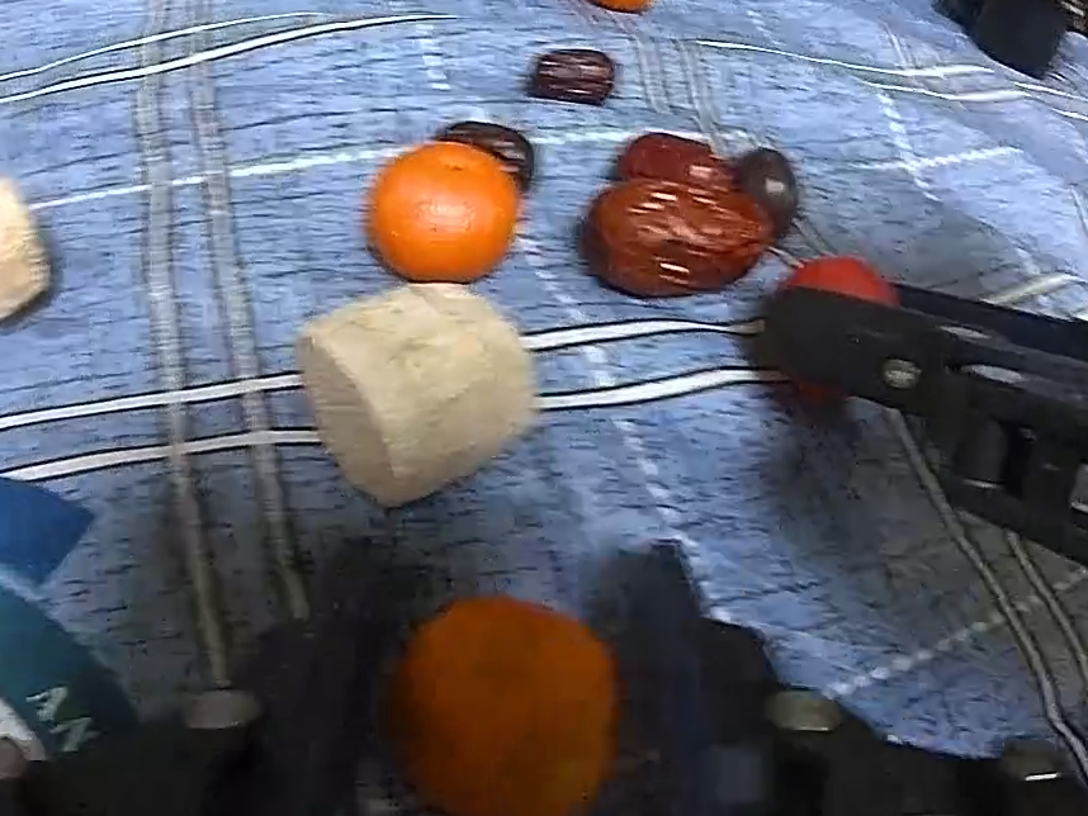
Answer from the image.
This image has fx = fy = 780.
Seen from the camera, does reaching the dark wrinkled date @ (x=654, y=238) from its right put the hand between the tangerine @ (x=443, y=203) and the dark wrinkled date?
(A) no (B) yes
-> (A)
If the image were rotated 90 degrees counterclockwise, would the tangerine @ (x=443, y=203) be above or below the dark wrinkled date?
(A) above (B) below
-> (B)
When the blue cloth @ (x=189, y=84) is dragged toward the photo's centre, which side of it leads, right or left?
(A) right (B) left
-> (A)
